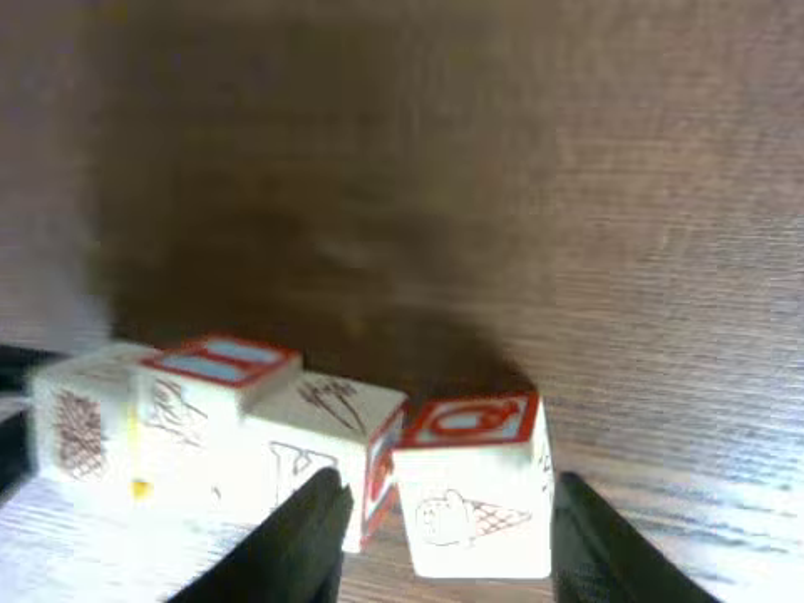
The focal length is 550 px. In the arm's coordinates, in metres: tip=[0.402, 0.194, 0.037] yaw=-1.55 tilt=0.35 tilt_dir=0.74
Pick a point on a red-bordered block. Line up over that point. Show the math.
Red-bordered block: at (479, 419)
Spot straight below the gripper: (457, 468)
Gap right in the image ≈ 0.001 m
Gap up in the image ≈ 0.004 m
Image right, in the arm's axes = (cos(yaw), sin(yaw)) = (cos(-1.55), sin(-1.55)) = (0.021, -1.000)
Image up, in the arm's axes = (-sin(yaw), cos(yaw)) = (1.000, 0.021)
Move = gap right × image right + gap up × image up = 0.001 × (0.021, -1.000) + 0.004 × (1.000, 0.021) = (0.004, -0.001) m
Goal = tip + move = (0.402, 0.194) + (0.004, -0.001) = (0.406, 0.193) m
Distance to move = √(0.004² + (-0.001)²) = 0.004 m
Lined up before moving (within 0.02 m)? 0.004 < 0.02, so yes
